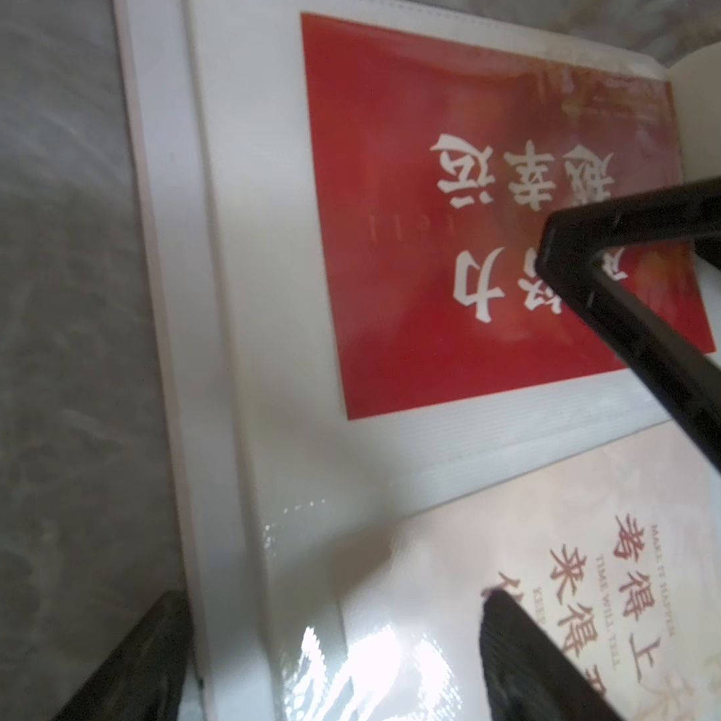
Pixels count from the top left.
Q: Find the gripper displacement, left-right and up-down in the camera view, that aligns it with the album at pixel [223, 318]. Report lengths in meters.
A: 0.026 meters to the left / 0.050 meters up.
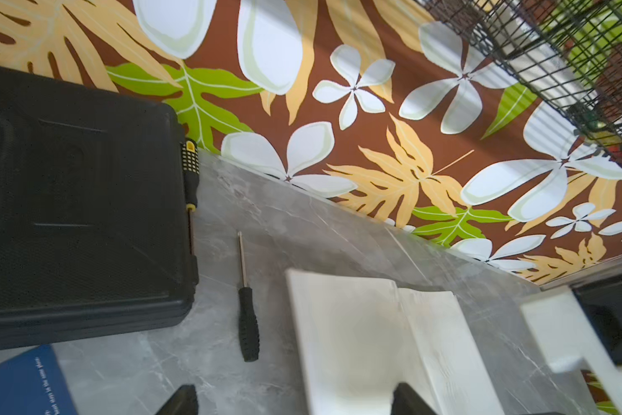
Q: Find the gripper displacement, left-right and up-down in the camera view, that aligns it with the black case at pixel [45, 212]. Report lengths in meters.
A: 0.190 meters to the left / 0.010 meters up.
